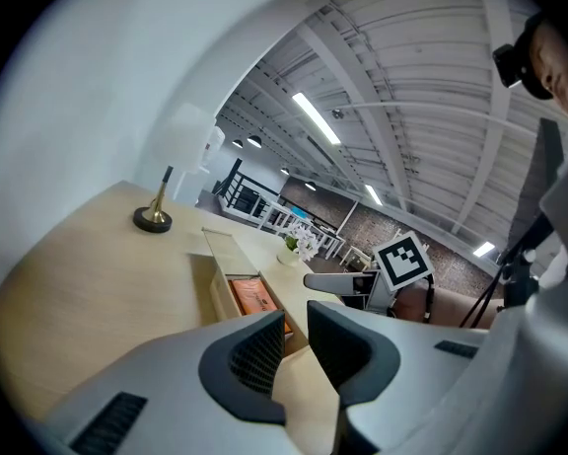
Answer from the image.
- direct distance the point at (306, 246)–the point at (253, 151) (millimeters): 5244
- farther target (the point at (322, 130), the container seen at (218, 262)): point at (322, 130)
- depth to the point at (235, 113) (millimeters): 4266
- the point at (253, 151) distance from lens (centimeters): 495.0
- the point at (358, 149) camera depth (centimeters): 294.0
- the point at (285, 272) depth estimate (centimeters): 63.1
